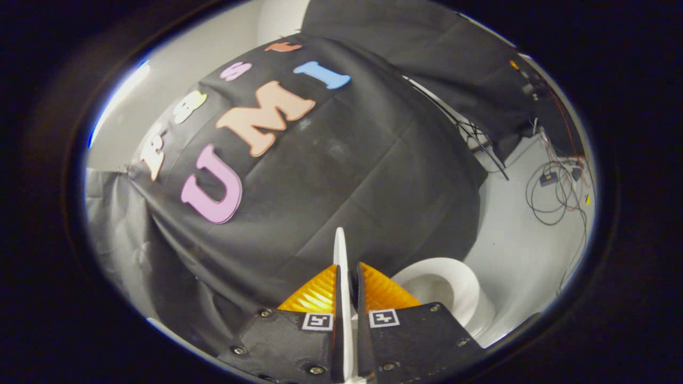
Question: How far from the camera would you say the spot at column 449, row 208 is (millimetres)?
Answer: 693 mm.

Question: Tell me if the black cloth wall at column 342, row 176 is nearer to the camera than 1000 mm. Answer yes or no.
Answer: Yes.

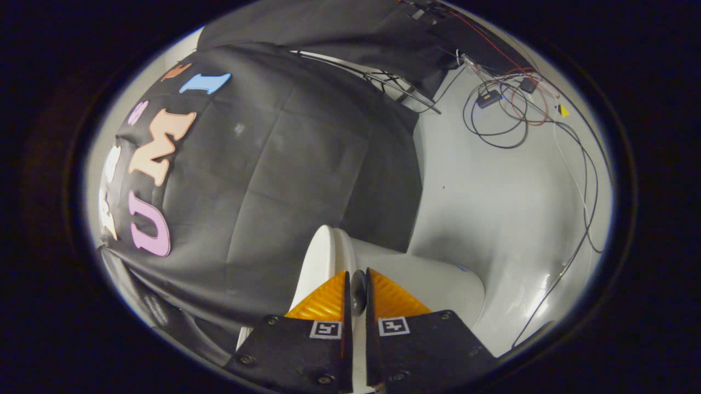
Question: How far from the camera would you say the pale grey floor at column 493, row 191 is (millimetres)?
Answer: 360 mm.

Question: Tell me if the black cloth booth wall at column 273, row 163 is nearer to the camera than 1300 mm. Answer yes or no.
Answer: Yes.

